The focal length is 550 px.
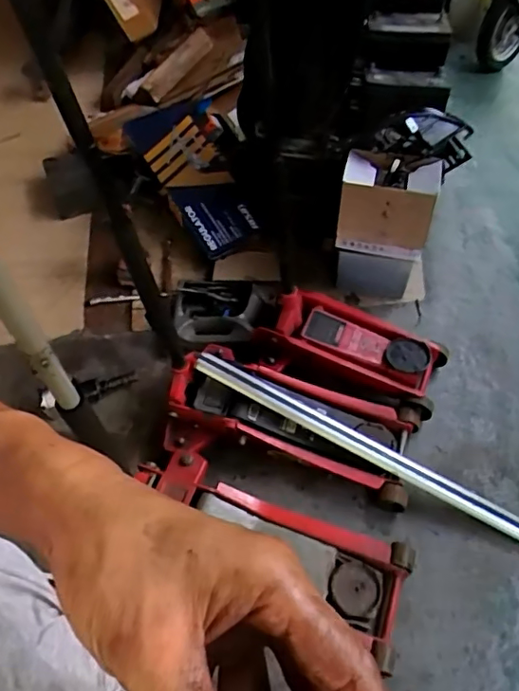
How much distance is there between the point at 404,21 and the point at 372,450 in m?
1.061

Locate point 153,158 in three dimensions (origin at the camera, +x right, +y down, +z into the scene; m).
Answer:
(-0.345, -0.608, 1.782)

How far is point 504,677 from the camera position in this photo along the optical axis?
42.98 inches

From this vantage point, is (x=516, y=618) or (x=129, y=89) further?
(x=129, y=89)

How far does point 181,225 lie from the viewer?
1.767 meters

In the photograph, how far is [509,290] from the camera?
5.354 ft

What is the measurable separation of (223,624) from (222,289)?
147.7 cm

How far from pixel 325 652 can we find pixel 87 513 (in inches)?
3.80

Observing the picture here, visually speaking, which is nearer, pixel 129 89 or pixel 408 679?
pixel 408 679

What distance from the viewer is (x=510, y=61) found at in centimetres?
217.1

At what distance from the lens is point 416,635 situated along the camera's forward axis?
1.132 metres

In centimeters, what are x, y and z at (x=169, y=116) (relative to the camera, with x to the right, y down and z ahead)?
(-32.5, -82.8, 197.5)

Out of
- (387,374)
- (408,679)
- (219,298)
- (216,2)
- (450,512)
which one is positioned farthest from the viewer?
(216,2)

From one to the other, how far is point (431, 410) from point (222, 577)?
129.3cm

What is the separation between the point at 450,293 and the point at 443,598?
89.3 cm

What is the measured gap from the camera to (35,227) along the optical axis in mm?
1885

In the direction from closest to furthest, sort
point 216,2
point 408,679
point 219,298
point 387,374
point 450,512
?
point 408,679
point 450,512
point 387,374
point 219,298
point 216,2

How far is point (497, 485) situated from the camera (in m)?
1.312

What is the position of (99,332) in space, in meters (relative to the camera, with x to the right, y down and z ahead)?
(-0.485, -0.040, 1.659)

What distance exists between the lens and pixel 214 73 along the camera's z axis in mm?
1917

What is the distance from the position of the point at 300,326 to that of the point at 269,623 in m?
1.282

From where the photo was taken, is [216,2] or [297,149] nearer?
[297,149]

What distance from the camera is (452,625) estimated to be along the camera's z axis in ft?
3.761
